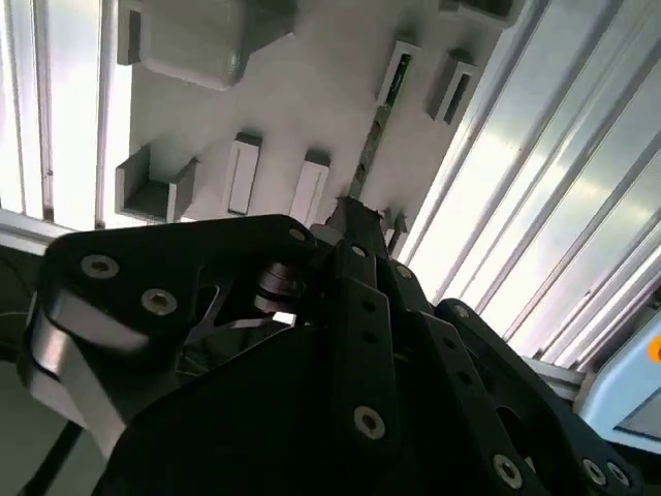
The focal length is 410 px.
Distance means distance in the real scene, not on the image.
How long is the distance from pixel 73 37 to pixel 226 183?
0.127 metres

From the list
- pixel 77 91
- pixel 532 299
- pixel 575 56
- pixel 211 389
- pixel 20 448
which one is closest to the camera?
pixel 211 389

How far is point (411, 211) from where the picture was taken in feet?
0.977

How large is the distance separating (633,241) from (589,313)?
0.074 metres

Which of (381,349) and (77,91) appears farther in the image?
(77,91)

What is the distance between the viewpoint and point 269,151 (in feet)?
0.904

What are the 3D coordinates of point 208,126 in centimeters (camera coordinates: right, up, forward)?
(-7.9, 7.8, 26.8)

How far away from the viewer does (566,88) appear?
0.256 metres

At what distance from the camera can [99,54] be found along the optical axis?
255 mm

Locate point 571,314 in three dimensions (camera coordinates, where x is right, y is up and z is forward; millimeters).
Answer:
(211, -61, 352)

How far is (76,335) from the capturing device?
0.231ft

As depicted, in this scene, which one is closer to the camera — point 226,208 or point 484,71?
point 484,71

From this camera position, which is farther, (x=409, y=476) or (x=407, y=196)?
(x=407, y=196)

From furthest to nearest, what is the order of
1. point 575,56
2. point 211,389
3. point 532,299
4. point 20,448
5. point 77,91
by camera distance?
point 20,448 → point 532,299 → point 77,91 → point 575,56 → point 211,389

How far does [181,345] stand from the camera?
0.240 feet

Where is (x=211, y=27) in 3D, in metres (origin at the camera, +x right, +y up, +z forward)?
(-0.033, 0.062, 0.115)

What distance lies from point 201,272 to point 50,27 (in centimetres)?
25.7

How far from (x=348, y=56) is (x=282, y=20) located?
0.051 meters

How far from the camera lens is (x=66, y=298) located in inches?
2.66

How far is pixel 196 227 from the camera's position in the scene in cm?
9.7

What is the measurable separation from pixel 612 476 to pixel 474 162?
23.3 cm

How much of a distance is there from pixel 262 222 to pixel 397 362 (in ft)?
0.173

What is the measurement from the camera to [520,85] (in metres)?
0.256
